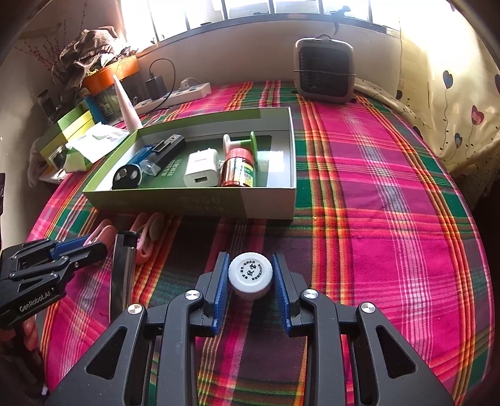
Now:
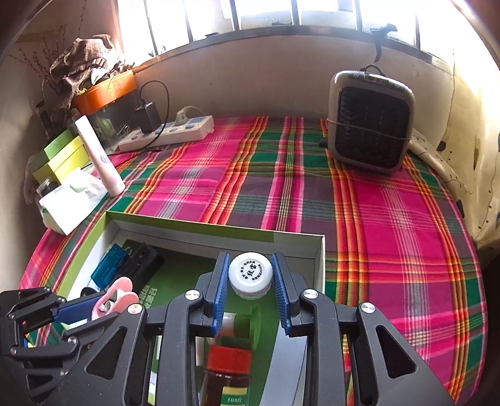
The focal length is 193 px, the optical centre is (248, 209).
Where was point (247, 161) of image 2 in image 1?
[239, 102]
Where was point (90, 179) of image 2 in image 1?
[111, 129]
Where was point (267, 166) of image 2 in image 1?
[253, 102]
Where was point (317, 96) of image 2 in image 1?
[290, 65]
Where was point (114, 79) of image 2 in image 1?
[122, 61]
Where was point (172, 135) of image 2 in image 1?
[178, 96]
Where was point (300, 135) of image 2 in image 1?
[278, 88]
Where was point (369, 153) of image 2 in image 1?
[325, 88]
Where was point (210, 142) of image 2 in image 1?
[209, 98]
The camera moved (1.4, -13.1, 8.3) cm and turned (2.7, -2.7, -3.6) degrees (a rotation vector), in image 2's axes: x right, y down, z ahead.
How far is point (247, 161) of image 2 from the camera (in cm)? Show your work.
In image 1: (239, 102)
Lens distortion: too large to triangulate
Depth: about 27.0 cm
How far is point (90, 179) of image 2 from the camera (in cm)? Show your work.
In image 1: (111, 129)
Lens distortion: too large to triangulate
Depth: about 27.6 cm
